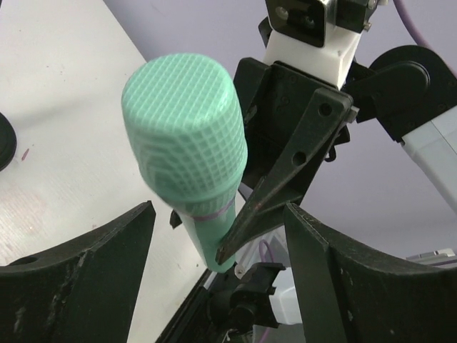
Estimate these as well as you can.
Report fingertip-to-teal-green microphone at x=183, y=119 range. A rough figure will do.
3 inches

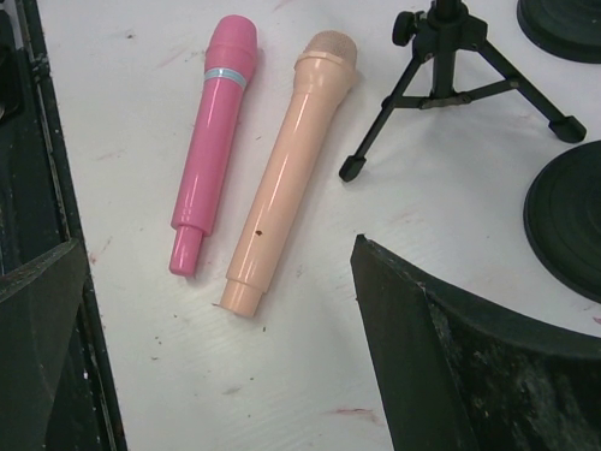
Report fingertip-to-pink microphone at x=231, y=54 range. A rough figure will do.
11 inches

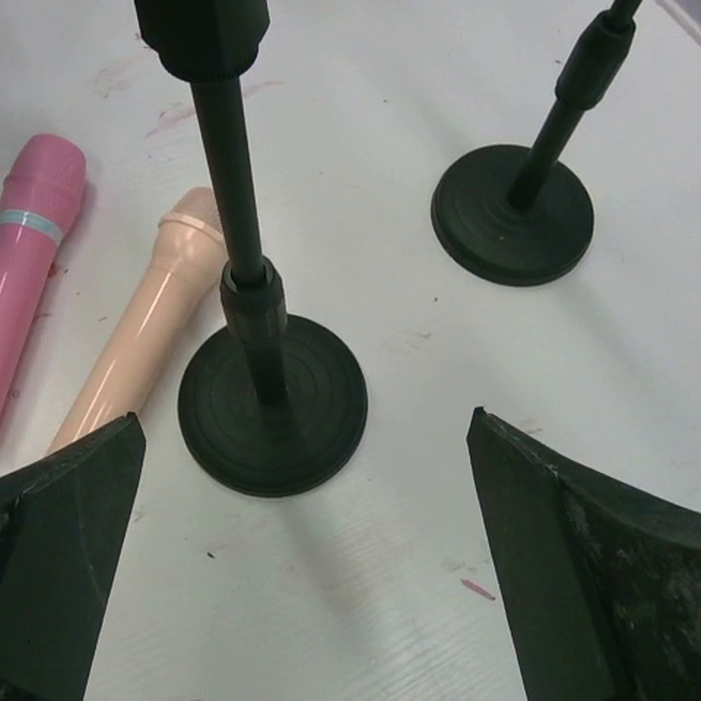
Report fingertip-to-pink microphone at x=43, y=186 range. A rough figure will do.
11 inches

